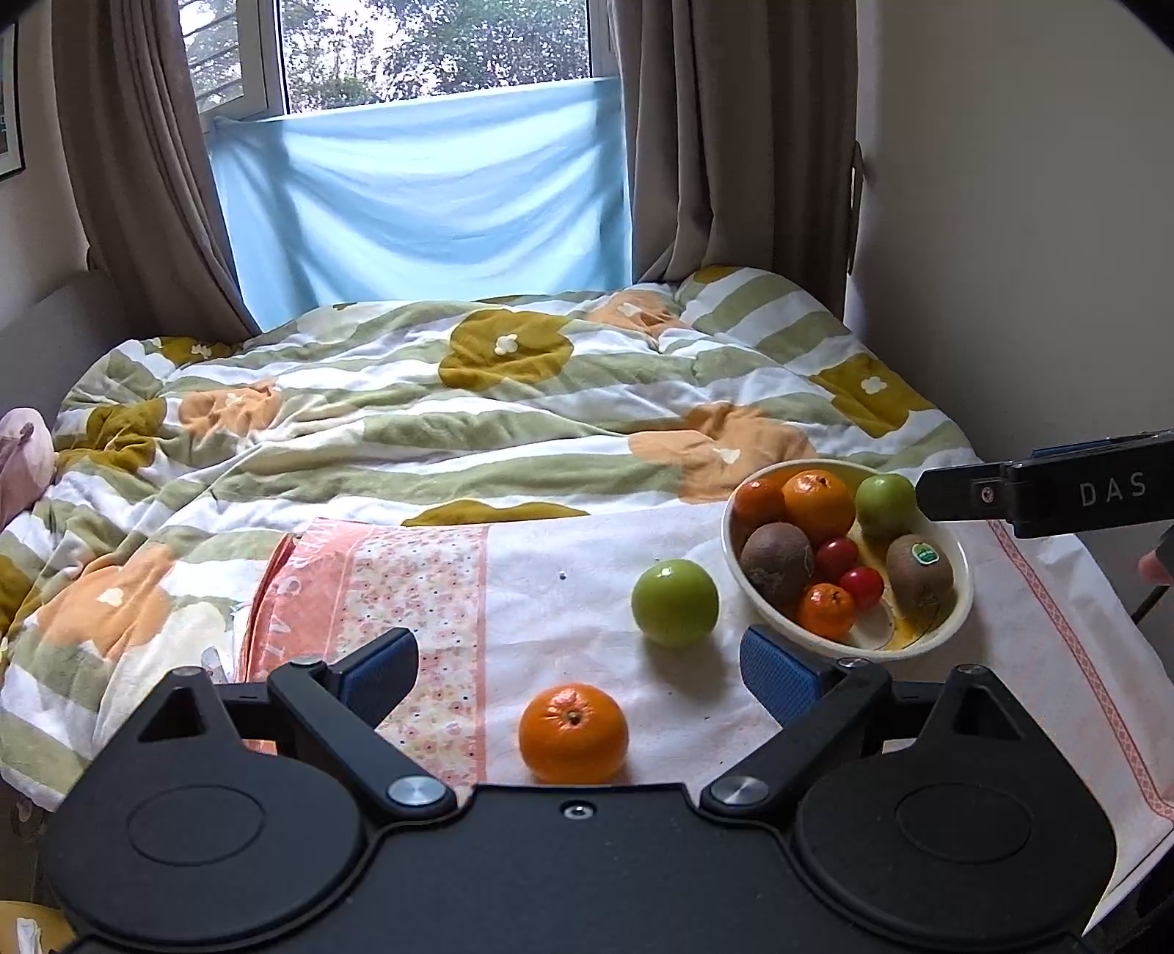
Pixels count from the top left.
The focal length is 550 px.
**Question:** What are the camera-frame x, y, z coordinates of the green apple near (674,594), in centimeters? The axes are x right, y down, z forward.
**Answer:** (5.8, 5.2, 32.7)

